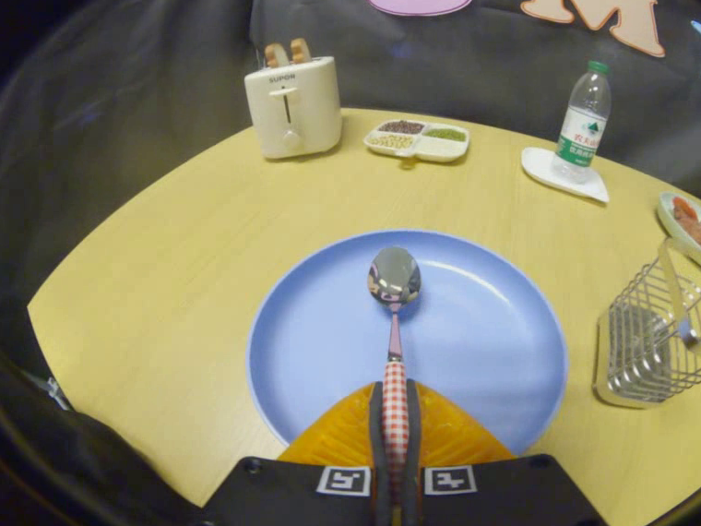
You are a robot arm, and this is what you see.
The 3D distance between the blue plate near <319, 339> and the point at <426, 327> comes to eight centimetres.
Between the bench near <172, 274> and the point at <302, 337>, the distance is seventeen centimetres.
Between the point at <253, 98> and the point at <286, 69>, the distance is seven centimetres.
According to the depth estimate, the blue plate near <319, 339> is twenty centimetres from the camera.
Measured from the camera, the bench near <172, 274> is twenty-seven centimetres away.
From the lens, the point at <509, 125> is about fifty-seven centimetres away.
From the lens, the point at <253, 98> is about thirty-five centimetres away.
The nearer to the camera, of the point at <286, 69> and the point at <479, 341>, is the point at <479, 341>.
